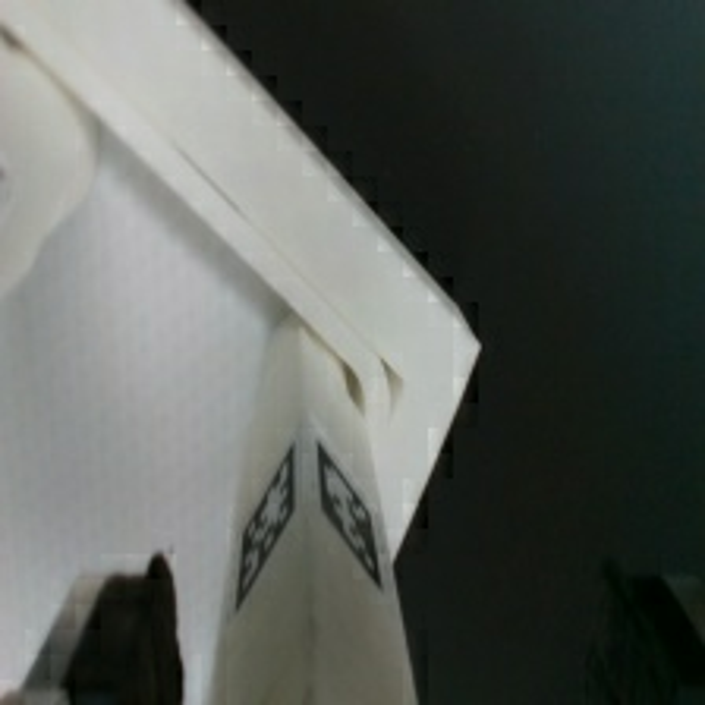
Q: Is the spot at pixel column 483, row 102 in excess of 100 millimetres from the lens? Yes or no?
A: yes
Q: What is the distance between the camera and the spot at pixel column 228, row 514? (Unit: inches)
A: 8.2 inches
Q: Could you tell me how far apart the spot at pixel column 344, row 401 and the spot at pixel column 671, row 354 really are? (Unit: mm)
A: 153 millimetres
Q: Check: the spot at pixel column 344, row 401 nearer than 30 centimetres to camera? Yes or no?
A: yes
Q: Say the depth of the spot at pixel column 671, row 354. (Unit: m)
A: 0.220 metres
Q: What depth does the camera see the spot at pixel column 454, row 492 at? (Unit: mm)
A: 219 millimetres
